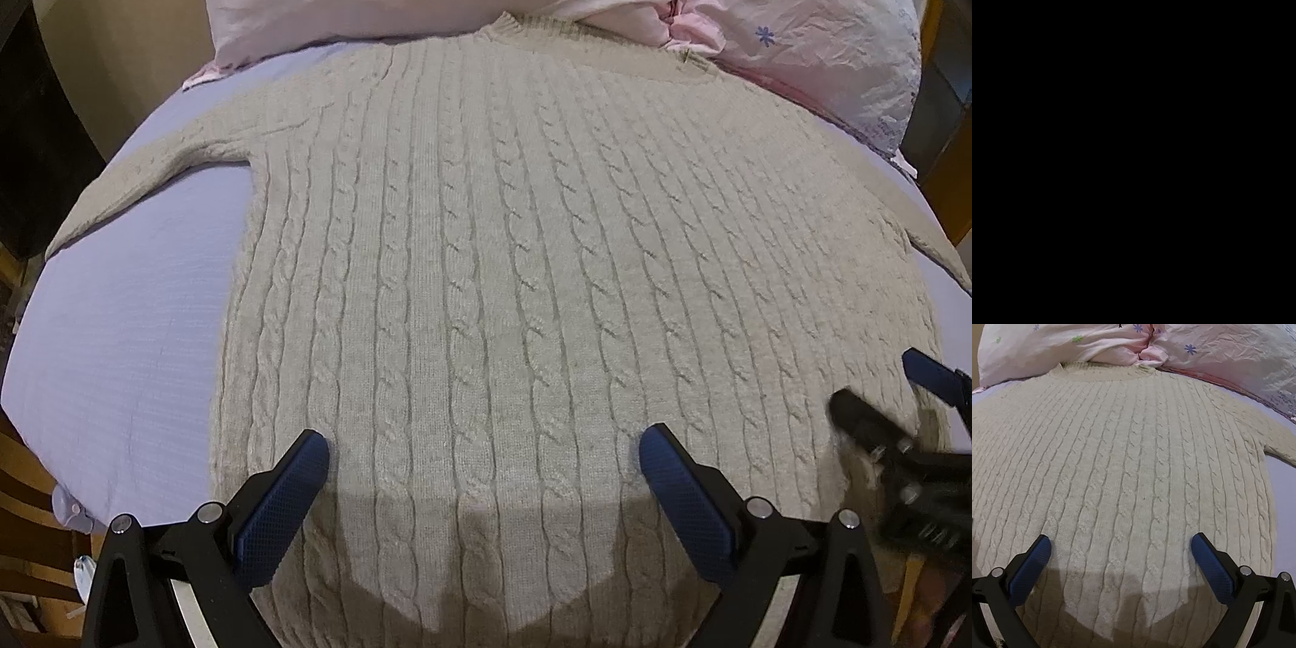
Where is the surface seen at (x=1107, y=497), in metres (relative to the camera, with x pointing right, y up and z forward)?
(-0.019, -0.008, 0.119)

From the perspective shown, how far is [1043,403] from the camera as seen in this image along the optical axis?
0.189 m

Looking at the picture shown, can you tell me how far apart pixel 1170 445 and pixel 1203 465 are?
0.035 meters

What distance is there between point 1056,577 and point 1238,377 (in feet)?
1.372

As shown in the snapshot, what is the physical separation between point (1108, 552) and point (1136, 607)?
39 mm

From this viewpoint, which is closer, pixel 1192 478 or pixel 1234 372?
pixel 1192 478

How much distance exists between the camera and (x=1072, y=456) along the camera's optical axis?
0.449 ft

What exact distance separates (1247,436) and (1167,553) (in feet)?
0.569

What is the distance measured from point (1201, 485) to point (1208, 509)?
2.1 cm

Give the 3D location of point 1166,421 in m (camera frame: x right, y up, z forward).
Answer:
(0.035, 0.069, 0.172)

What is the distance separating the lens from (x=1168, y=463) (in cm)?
13.9

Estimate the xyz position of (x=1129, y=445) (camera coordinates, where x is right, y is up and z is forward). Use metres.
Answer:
(-0.004, 0.036, 0.148)

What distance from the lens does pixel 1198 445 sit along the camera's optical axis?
15.5 cm

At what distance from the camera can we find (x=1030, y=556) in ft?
0.238

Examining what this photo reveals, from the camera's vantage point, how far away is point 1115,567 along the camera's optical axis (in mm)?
94

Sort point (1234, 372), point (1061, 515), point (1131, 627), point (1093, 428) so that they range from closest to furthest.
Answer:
point (1131, 627) → point (1061, 515) → point (1093, 428) → point (1234, 372)

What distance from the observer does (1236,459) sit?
0.486ft

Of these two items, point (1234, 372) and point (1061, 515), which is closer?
point (1061, 515)

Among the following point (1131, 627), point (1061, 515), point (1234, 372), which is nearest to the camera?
point (1131, 627)

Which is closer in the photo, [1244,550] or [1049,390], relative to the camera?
[1244,550]

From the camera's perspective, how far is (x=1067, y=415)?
0.171 metres

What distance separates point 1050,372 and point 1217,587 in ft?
1.348

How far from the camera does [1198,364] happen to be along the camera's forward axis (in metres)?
0.257
